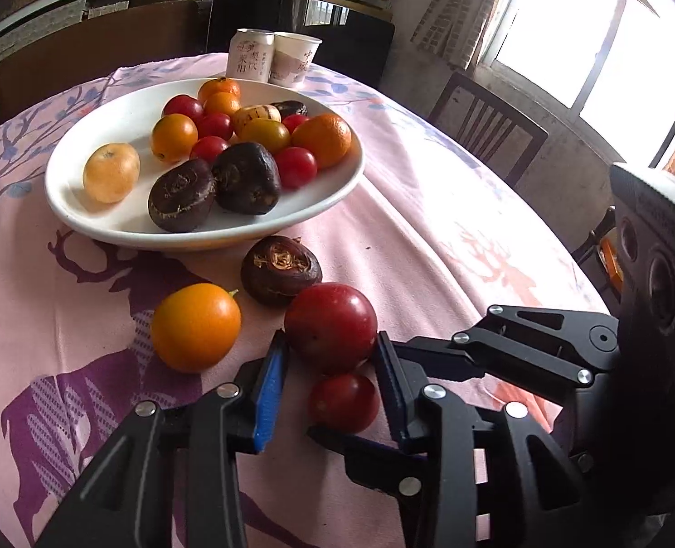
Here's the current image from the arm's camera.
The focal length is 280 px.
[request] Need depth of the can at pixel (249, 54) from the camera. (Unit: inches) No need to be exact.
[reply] ~11 in
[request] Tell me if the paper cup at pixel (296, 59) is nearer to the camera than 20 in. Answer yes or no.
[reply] yes
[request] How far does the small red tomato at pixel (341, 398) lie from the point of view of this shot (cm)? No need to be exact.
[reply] ~10 cm
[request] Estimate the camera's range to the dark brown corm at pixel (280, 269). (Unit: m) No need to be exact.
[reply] ~0.13 m
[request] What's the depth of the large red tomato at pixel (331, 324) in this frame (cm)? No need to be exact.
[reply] ~11 cm
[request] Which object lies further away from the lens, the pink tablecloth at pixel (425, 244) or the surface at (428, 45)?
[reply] the surface at (428, 45)
